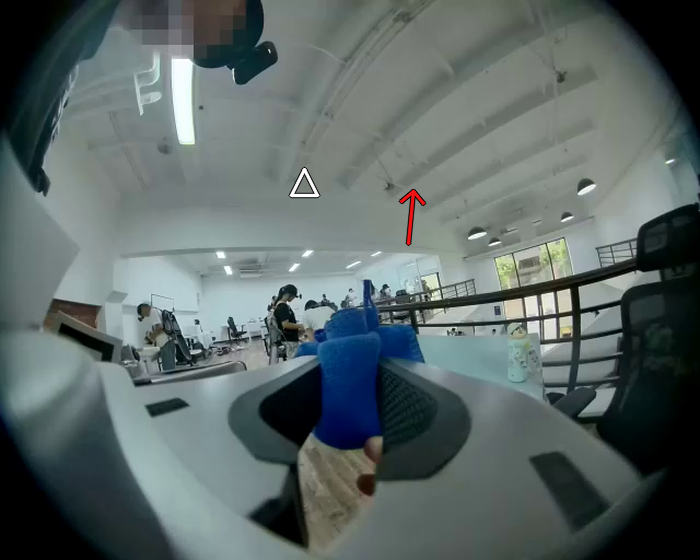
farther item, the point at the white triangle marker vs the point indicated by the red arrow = point indicated by the red arrow
